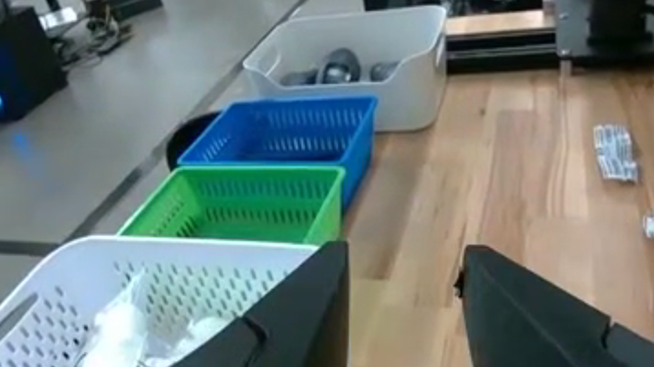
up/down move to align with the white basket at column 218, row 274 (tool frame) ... down by 122 mm
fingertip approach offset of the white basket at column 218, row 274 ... 218 mm
